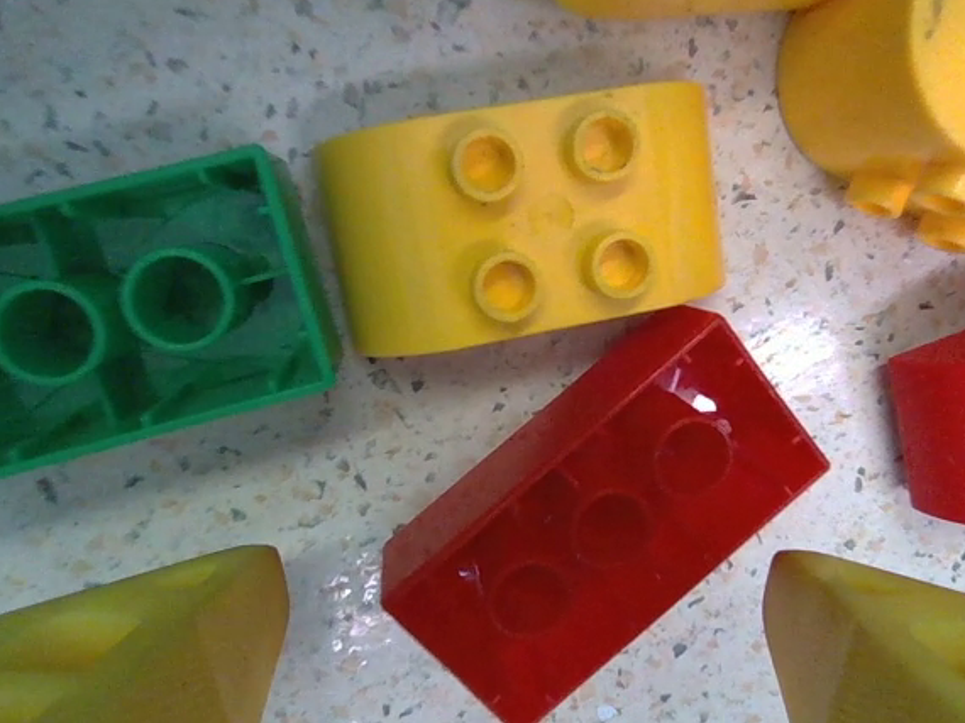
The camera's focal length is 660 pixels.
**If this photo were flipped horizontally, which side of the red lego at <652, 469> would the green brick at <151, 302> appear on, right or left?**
right

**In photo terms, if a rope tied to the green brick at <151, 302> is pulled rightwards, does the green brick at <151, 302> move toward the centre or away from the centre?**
toward the centre

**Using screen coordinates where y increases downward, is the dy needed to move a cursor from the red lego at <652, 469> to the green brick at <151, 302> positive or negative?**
negative

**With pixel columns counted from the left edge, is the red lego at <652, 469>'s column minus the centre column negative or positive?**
positive

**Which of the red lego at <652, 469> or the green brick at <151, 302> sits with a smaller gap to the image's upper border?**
the green brick

